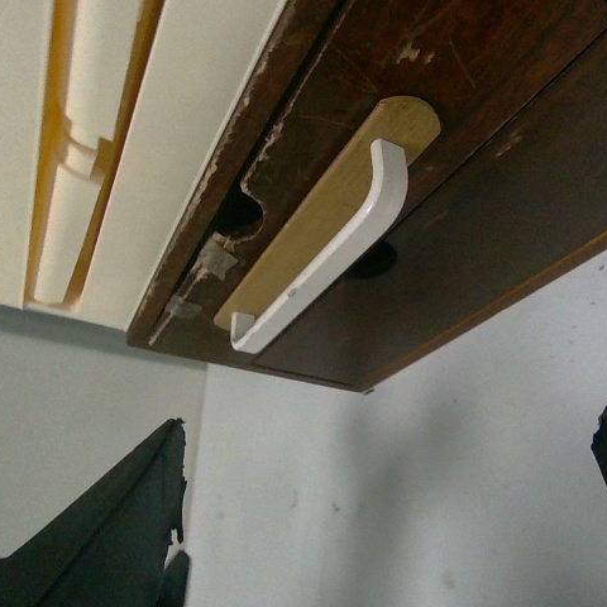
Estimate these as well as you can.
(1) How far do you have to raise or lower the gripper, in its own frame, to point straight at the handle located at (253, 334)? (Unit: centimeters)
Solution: 8.8 centimeters down
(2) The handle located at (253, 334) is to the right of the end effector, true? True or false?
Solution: False
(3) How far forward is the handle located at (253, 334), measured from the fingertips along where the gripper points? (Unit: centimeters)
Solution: 16.8 centimeters
